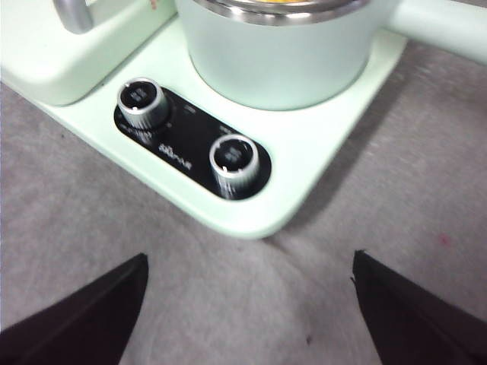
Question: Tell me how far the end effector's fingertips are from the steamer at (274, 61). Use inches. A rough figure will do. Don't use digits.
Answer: Six inches

